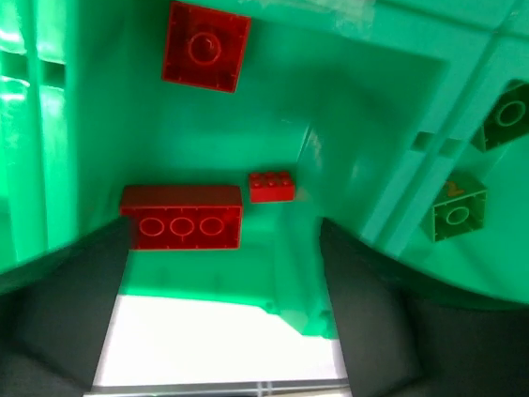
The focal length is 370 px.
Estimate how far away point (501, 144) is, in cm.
18.3
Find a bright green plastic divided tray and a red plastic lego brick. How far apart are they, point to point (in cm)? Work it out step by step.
Bright green plastic divided tray: at (54, 113), depth ≈ 10.2 cm
Red plastic lego brick: at (206, 39), depth ≈ 14.9 cm
Offset in the image plane ≈ 5.4 cm
Depth offset = 14.9 - 10.2 = 4.7 cm
Straight-line distance = √(offset in the image plane² + depth offset²) = √(5.4² + 4.7²) = 7.2 cm
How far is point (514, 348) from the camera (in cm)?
4.9
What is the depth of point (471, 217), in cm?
21.7
